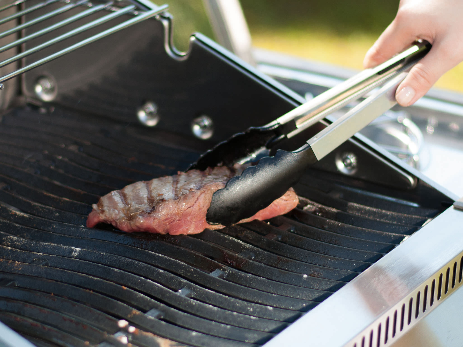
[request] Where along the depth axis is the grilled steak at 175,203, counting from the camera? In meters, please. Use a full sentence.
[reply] Measured from the camera, the grilled steak at 175,203 is 0.591 meters away.
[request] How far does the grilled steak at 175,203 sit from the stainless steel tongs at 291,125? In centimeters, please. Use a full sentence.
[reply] Going straight from the stainless steel tongs at 291,125 to the grilled steak at 175,203 covers 12.5 centimeters.
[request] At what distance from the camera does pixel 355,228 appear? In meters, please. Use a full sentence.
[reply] From the viewpoint of this photo, pixel 355,228 is 0.614 meters away.
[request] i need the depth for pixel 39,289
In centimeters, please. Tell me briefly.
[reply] The camera is separated from pixel 39,289 by 53.7 centimeters.
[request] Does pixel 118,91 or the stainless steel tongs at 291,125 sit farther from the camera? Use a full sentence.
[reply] Of pixel 118,91 and the stainless steel tongs at 291,125, the one sitting further away is pixel 118,91.
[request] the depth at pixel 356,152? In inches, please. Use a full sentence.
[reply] The estimated depth of pixel 356,152 from the camera is 26.0 inches.
